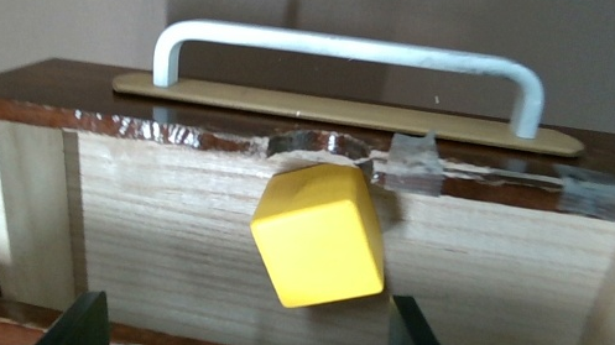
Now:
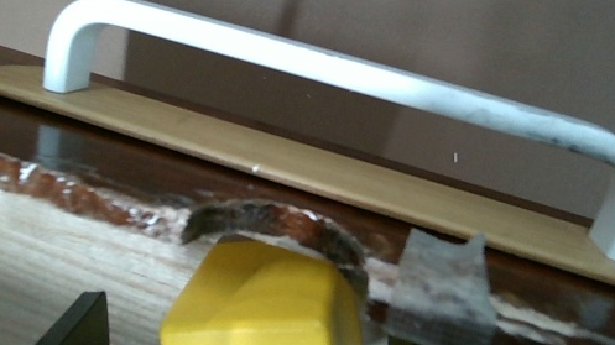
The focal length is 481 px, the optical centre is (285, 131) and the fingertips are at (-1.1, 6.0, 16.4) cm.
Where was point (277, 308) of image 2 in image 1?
[322, 198]
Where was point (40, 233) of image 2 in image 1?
[144, 191]
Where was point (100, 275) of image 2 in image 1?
[191, 214]
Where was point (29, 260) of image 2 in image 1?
[137, 212]
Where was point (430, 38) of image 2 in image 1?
[393, 18]
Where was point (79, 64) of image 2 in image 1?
[173, 68]
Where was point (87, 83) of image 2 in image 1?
[177, 79]
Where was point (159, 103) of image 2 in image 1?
[226, 85]
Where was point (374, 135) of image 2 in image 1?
[370, 89]
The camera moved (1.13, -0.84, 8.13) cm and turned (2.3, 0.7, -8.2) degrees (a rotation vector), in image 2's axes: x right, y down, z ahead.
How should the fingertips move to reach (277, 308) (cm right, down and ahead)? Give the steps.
Match in image 1: (322, 198)
Lens distortion: small
Without the rotation = (322, 198) rotated by (-2.3, -0.7, 8.2) degrees = (305, 222)
Shift in y = 222 - 308 = -86 px
Pixels from centre = 222 - 131 = 91 px
Depth = (focal length * move down - pixels from centre * move ahead) / shift = (481 * (-0.84) - 91 * 8.13) / (-86) = (-404.04 - 739.83) / (-86) = -1143.87 / (-86) = 13.3 cm
Right of the camera = (x - centre x) * depth / focal length = (277 - 285) * 13.3 / 481 = -0.2 cm
Down from the camera = (y - centre y) * depth / focal length = (308 - 131) * 13.3 / 481 = 4.9 cm
From the fingertips = (right, down, depth) - fingertips = (-0.2, 4.9, 13.3) - (-1.1, 6.0, 16.4) = (0.9, -1.1, -3.1) cm
Is that point where the fingertips would close? maybe
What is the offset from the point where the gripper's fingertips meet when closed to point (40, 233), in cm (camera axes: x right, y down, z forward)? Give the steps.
Match in image 1: (144, 191)
Lens distortion: small
Without the rotation = (144, 191) rotated by (-2.3, -0.7, 8.2) degrees = (128, 190)
Shift in x = 128 - 40 = 88 px
Pixels from centre = 128 - 285 = -157 px
Depth = (focal length * move right - pixels from centre * move ahead) / shift = (481 * 1.13 - (-157) * 8.13) / 88 = (543.53 - (-1276.41)) / 88 = 1819.94 / 88 = 20.7 cm
Right of the camera ≈ -10.7 cm
Down from the camera ≈ 4.4 cm
From the fingertips = (right, down, depth) - fingertips = (-10.7, 4.4, 20.7) - (-1.1, 6.0, 16.4) = (-9.6, -1.6, 4.3) cm
Is that point where the fingertips would close? no
